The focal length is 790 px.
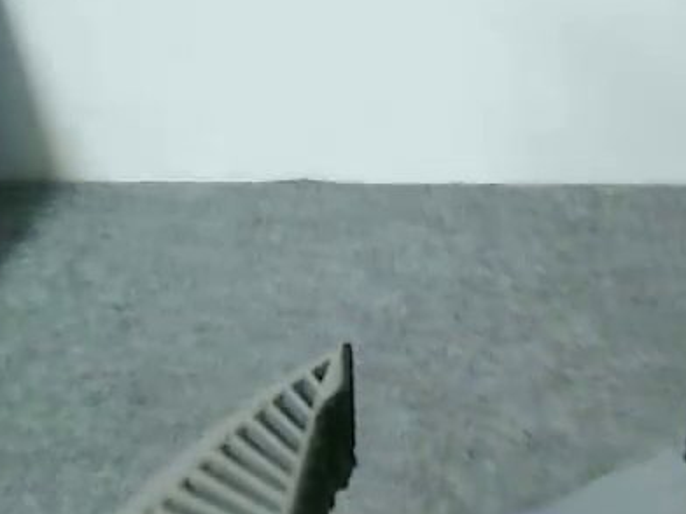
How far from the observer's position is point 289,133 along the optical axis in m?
0.544

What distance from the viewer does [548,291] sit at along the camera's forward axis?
47.1 cm

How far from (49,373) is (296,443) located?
1.243 feet

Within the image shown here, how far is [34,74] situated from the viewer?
53.3 cm

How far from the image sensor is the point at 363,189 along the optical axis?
0.559m

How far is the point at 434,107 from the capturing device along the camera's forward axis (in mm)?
521

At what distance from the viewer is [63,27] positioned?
0.509 meters

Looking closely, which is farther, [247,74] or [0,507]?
[247,74]

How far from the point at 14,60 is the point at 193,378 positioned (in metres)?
0.248

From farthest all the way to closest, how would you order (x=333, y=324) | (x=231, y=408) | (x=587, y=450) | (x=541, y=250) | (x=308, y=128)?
(x=308, y=128) → (x=541, y=250) → (x=333, y=324) → (x=231, y=408) → (x=587, y=450)

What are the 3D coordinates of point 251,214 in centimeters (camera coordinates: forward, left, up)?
(54.5, 6.2, 2.9)

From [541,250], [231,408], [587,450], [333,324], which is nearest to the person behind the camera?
[587,450]

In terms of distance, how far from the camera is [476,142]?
1.753 feet

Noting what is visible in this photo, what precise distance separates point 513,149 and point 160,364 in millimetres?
269

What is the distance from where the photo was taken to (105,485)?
1.295ft

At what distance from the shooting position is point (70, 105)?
545 mm

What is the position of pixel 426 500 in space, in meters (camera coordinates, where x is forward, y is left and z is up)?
(0.374, -0.039, -0.115)

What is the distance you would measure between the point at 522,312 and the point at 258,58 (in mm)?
232

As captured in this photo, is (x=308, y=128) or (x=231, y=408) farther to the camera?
(x=308, y=128)

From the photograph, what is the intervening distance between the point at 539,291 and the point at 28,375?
0.293m

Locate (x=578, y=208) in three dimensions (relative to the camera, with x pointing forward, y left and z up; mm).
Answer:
(528, -161, 33)

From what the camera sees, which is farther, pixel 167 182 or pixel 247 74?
pixel 167 182

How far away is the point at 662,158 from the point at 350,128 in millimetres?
216
